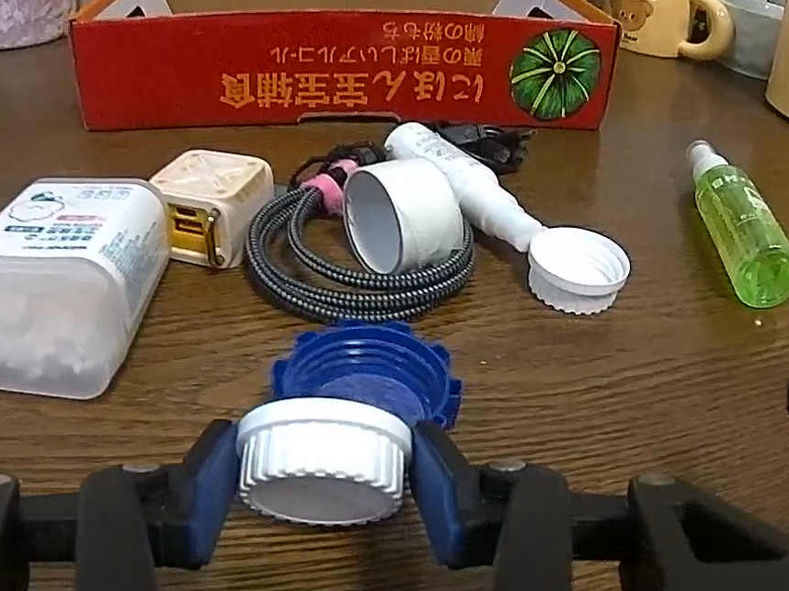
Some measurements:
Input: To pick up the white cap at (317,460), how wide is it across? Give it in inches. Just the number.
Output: 1.4
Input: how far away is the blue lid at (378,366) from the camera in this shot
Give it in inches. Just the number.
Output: 7.7
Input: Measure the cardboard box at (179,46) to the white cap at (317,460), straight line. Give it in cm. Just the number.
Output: 30.1
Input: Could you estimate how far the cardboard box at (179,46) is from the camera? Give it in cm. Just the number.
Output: 37.2
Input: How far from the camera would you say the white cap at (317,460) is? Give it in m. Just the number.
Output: 0.135
